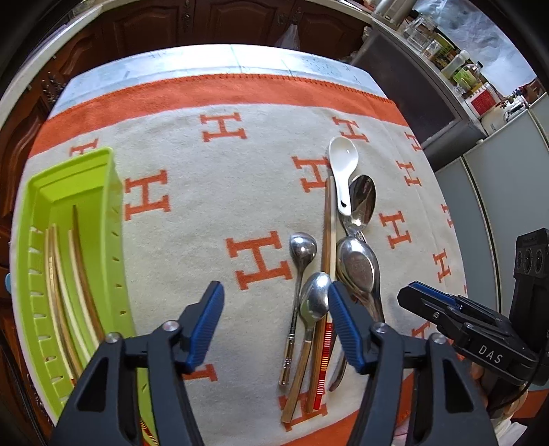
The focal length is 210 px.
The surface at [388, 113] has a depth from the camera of 0.314 m.
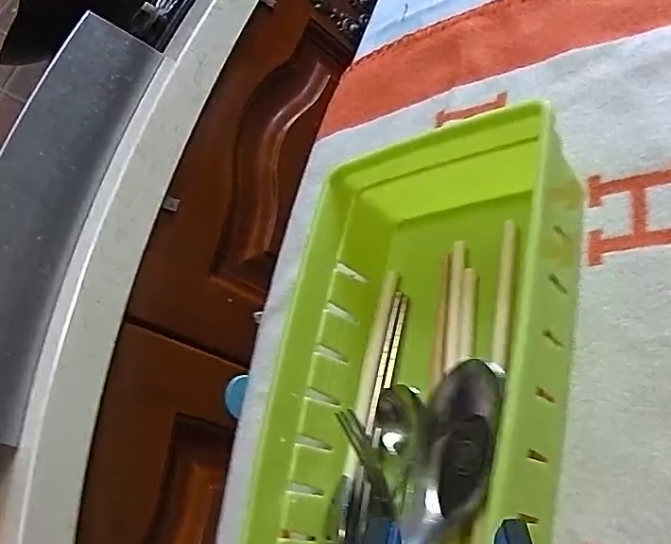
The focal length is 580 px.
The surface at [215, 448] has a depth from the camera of 0.443 m.
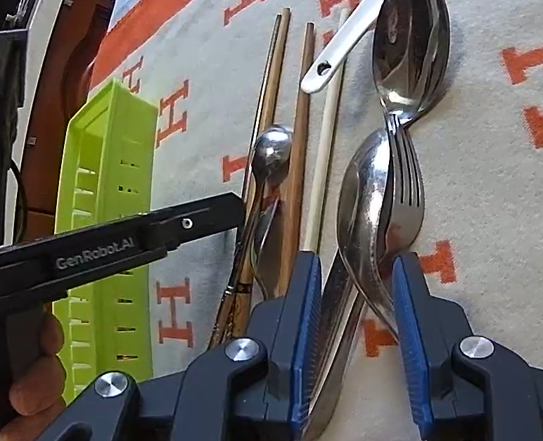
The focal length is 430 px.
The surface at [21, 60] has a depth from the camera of 0.151 m.
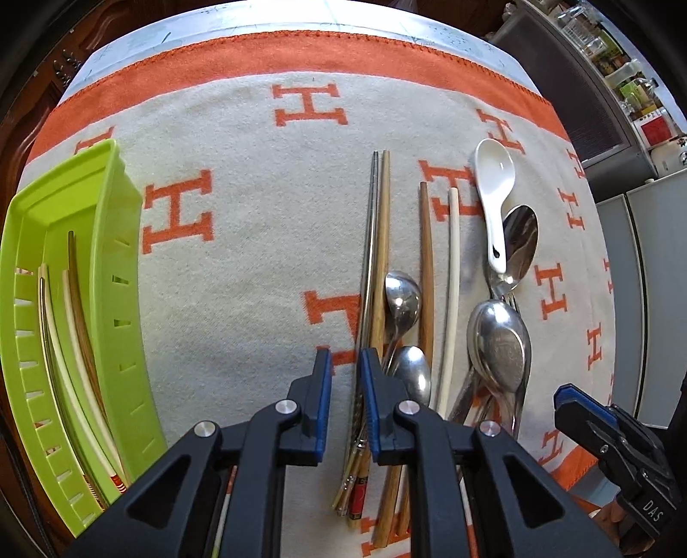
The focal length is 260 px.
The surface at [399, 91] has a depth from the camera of 0.161 m.
